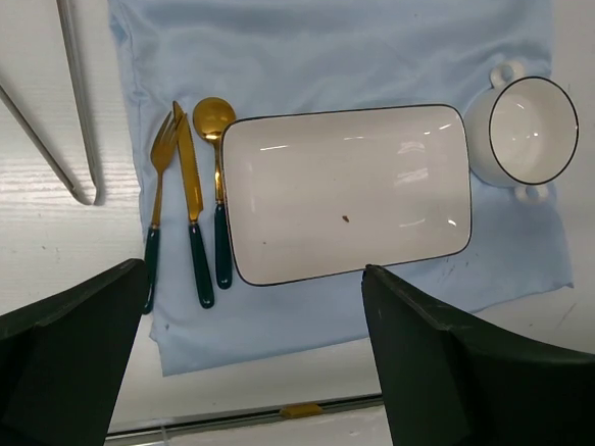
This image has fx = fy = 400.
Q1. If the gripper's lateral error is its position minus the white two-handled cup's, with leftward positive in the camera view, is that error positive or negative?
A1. Positive

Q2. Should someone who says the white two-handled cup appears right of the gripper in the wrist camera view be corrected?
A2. No

